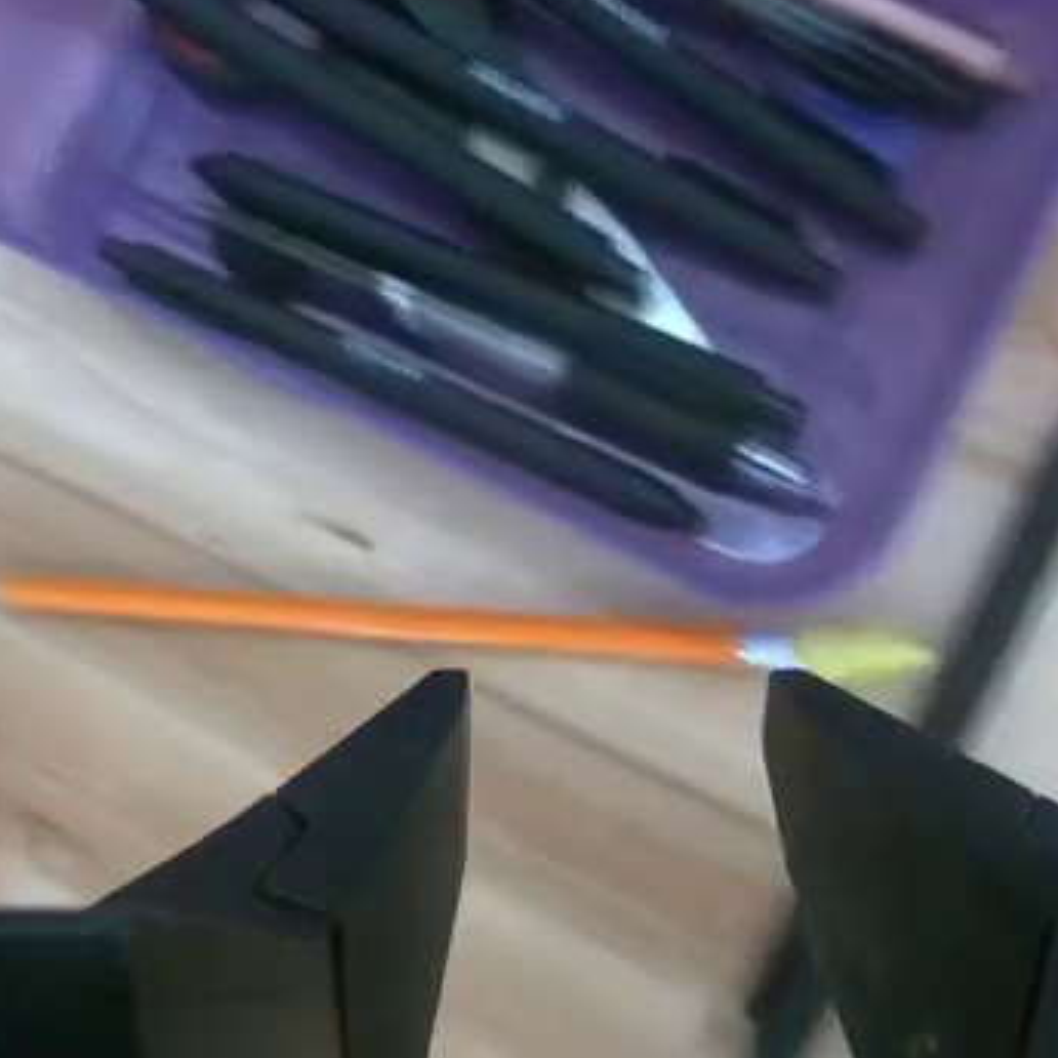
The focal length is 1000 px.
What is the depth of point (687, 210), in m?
0.196
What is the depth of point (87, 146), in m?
0.228
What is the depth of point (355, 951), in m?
0.060
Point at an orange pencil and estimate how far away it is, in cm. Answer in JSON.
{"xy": [847, 653], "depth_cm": 18.5}
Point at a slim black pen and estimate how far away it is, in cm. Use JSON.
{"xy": [281, 266], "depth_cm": 20.8}
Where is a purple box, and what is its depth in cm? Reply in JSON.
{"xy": [47, 130], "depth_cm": 22.8}
